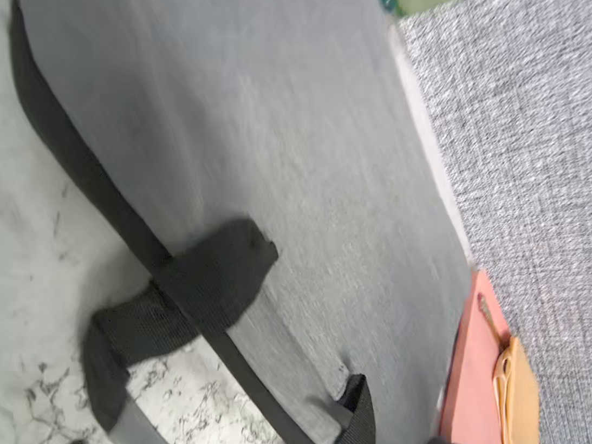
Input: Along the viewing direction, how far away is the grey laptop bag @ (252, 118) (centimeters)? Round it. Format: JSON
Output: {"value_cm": 20}
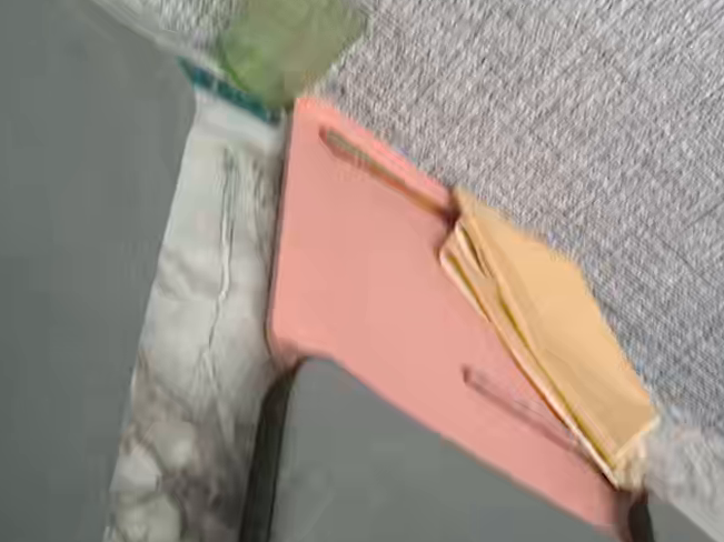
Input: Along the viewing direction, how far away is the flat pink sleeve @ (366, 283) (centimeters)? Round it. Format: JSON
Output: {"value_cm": 52}
